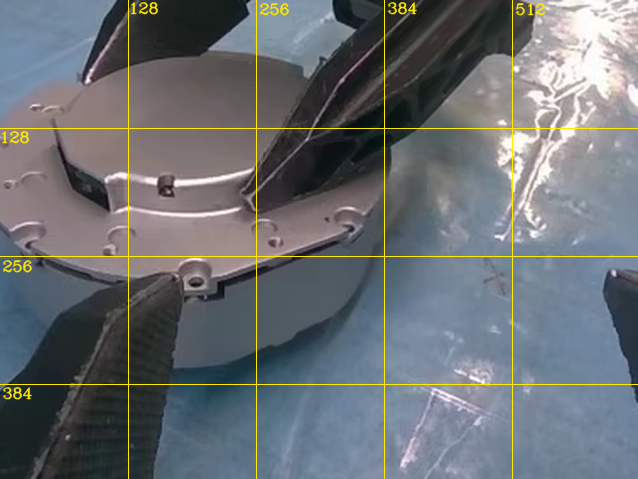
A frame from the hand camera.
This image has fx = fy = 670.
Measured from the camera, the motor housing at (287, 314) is 13.8 centimeters away.
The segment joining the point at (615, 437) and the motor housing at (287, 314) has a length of 8.1 centimeters.
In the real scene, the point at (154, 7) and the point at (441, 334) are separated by 10.8 centimeters, point to point.
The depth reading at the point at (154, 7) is 16.0 centimeters.
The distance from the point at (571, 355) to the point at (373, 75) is 8.9 centimeters.
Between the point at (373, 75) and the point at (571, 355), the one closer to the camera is the point at (373, 75).
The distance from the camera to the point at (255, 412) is 14.7 centimeters.
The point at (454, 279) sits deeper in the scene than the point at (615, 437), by 3.3 centimeters.
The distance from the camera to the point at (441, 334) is 16.8 centimeters.
